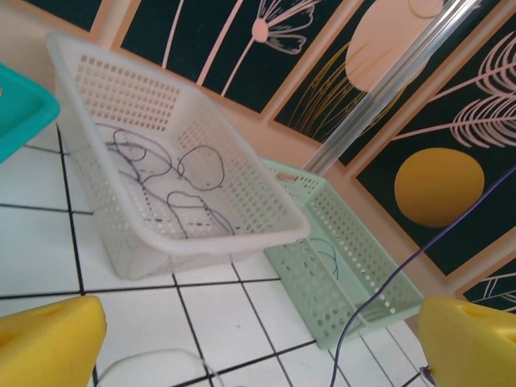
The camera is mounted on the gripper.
the teal basket at pixel (335, 284) lateral side vs the fingertips:
right
remaining end effector advance to the teal basket at pixel (335, 284) (inches):
9.8
the white basket at pixel (183, 197) lateral side vs the fingertips:
left
forward gripper travel left to the white basket at pixel (183, 197) (inches):
14.1
